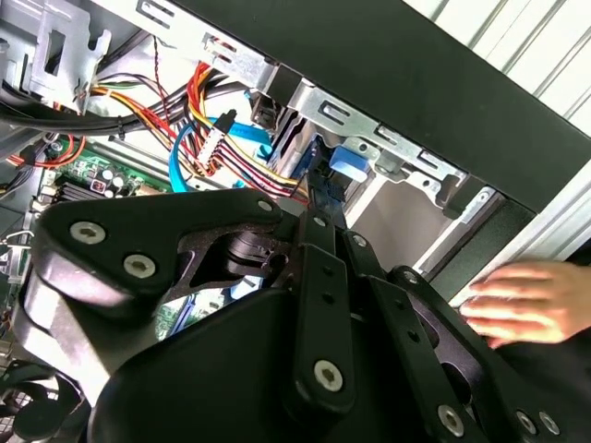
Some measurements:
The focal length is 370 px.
The z-distance from the camera to point (426,232) is 19.4 centimetres.
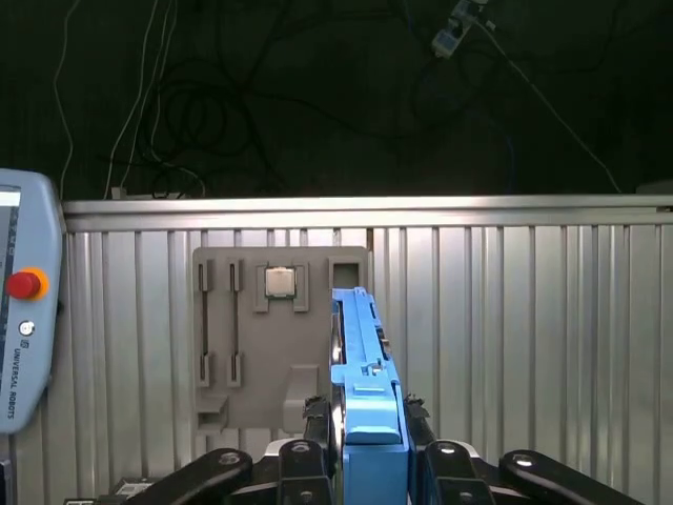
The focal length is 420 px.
The z-distance from the camera to the grey fixture plate at (279,348) is 49.8 centimetres.
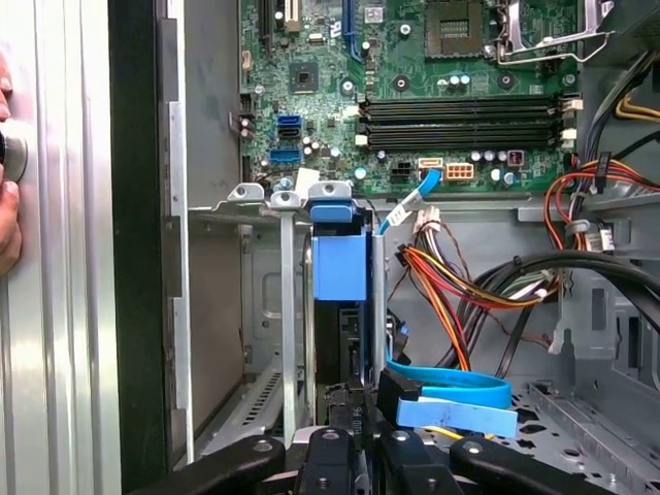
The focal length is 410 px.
The z-distance from the camera to the disk at (340,340) is 16.9 centimetres.
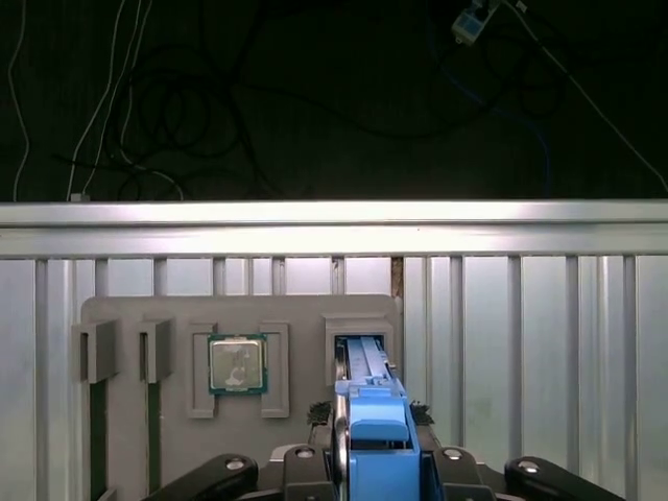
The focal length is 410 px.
The z-distance from the camera to the disk at (365,361) is 18.8 centimetres.
